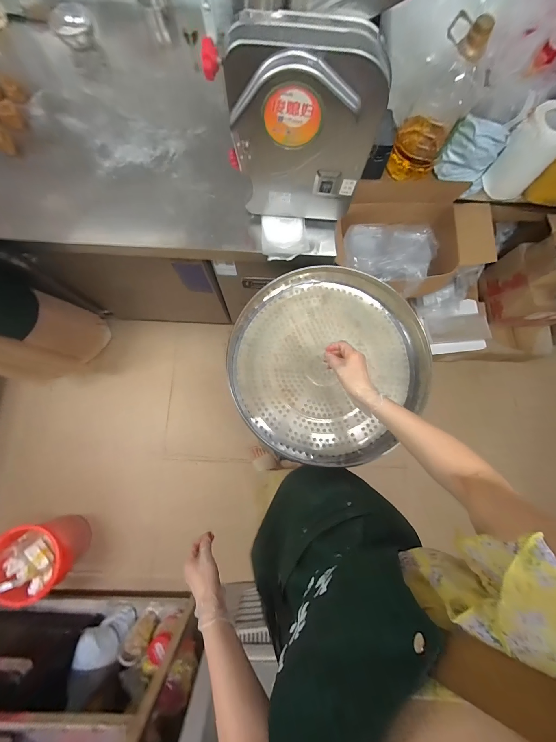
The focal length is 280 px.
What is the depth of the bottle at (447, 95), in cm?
77.7
